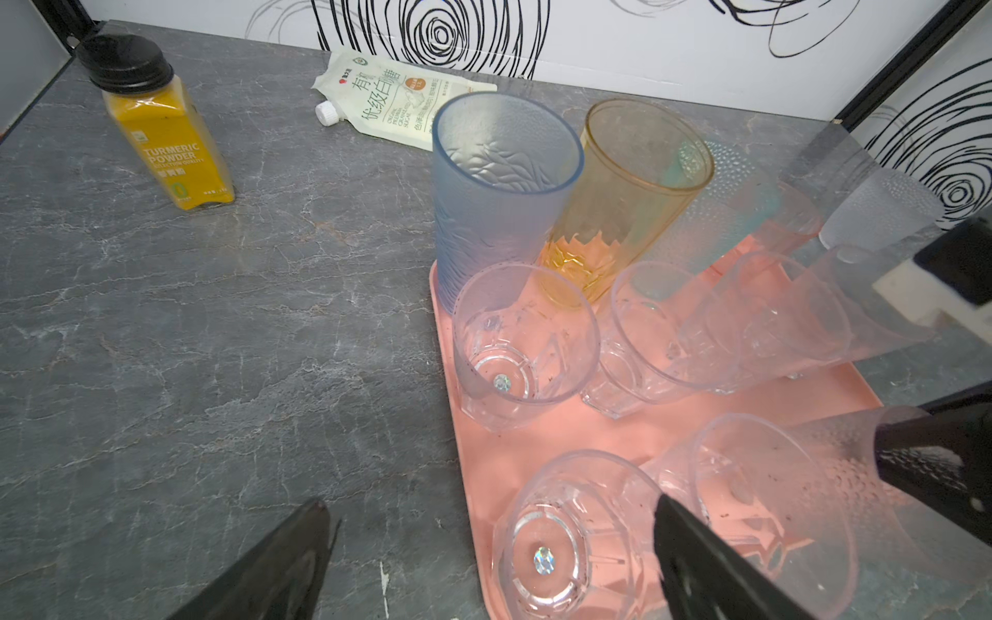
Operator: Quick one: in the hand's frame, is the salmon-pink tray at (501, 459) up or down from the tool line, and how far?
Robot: 4.1 inches down.
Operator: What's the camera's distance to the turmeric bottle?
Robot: 9.0 inches.
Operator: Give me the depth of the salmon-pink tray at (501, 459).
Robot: 9.5 inches.
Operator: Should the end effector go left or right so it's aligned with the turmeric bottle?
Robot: Left.
